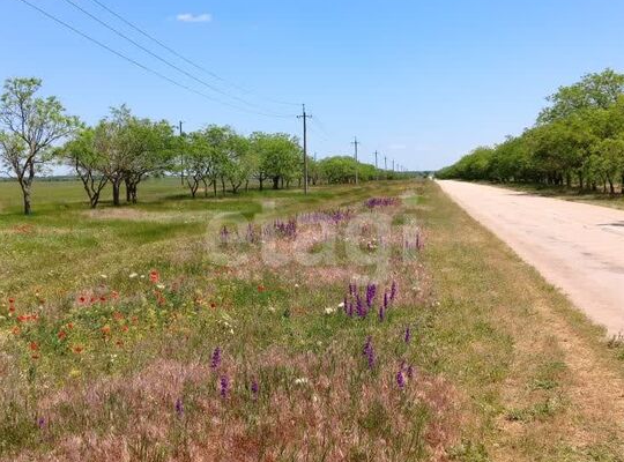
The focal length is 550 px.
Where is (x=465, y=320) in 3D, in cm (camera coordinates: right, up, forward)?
(243, -143, 865)

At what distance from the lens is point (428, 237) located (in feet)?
66.1

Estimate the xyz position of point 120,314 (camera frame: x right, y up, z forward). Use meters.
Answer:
(-2.98, -1.31, 8.50)

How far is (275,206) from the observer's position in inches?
1947

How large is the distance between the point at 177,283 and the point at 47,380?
499 centimetres

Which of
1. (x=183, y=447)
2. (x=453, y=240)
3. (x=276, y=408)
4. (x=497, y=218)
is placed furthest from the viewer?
(x=497, y=218)

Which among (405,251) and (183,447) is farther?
(405,251)

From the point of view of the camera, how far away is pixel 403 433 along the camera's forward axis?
466 cm

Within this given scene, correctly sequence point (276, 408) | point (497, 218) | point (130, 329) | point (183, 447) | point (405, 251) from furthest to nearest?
point (497, 218) > point (405, 251) > point (130, 329) > point (276, 408) > point (183, 447)

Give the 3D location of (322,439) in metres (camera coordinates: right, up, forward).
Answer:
(0.09, -1.72, 4.47)

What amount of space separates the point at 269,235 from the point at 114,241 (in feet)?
29.5

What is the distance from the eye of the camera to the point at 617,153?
47.7m

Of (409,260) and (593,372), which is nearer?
(593,372)

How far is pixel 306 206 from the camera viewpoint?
44317 millimetres

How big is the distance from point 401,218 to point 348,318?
62.7 ft

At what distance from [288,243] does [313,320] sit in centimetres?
879

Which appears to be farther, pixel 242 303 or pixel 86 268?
pixel 86 268

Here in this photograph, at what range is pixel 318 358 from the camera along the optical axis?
6236 millimetres

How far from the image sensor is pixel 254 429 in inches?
181

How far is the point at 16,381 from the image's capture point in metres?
5.78

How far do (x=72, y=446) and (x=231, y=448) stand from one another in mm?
1242

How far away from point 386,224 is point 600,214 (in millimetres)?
17439

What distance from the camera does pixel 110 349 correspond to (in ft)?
23.1
